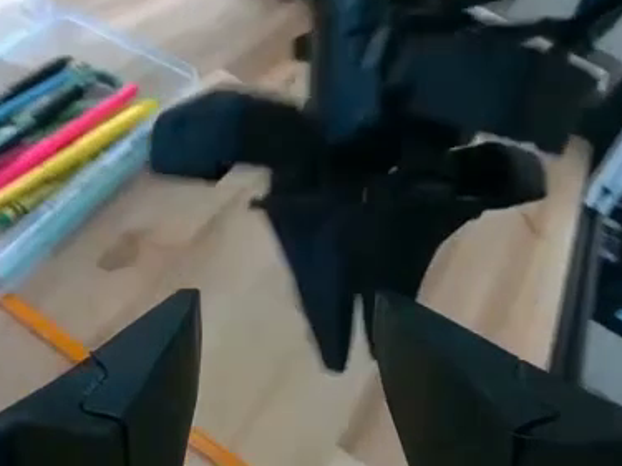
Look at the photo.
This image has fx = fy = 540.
In camera coordinates, the spot at (x=224, y=246) has a depth of 328 mm.
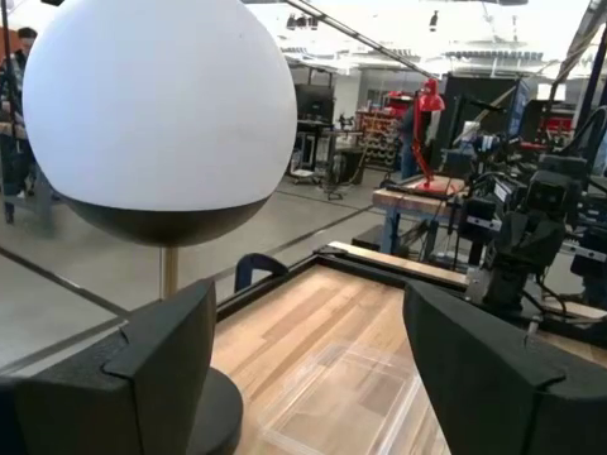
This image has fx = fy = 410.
In camera coordinates, the spot at (x=325, y=145) has a depth of 5349 mm.
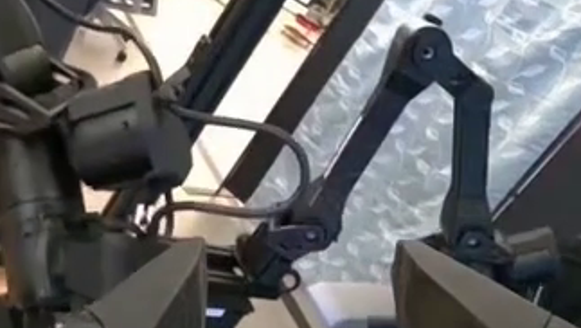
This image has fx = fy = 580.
In camera coordinates, the spot at (x=371, y=193) has a depth of 2195 mm.
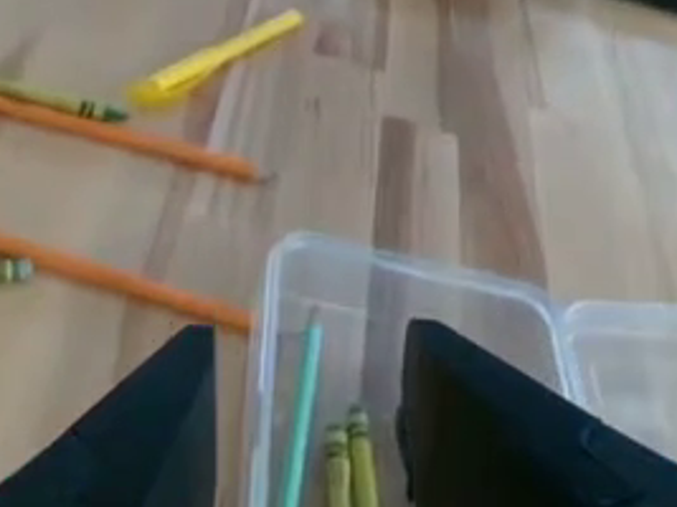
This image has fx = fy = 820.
In camera coordinates, the spot at (x=31, y=158) has a depth of 360 mm.
